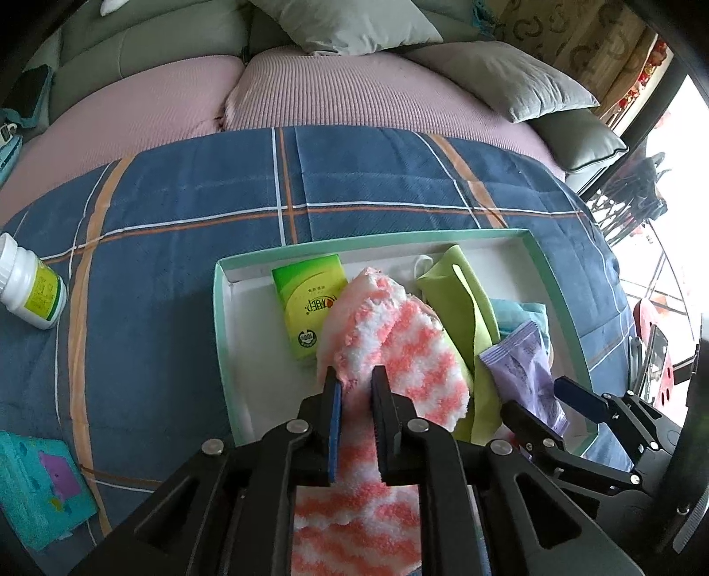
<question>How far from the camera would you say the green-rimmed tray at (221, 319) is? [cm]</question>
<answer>15.2 centimeters</answer>
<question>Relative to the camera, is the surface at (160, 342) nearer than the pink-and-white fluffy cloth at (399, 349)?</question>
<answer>No</answer>
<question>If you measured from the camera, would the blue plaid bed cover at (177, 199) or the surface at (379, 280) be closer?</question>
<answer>The surface at (379, 280)</answer>
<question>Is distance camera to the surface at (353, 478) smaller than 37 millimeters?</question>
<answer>No</answer>
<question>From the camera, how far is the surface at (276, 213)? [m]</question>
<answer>0.215 meters</answer>
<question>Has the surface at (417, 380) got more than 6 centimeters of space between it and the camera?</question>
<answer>Yes</answer>
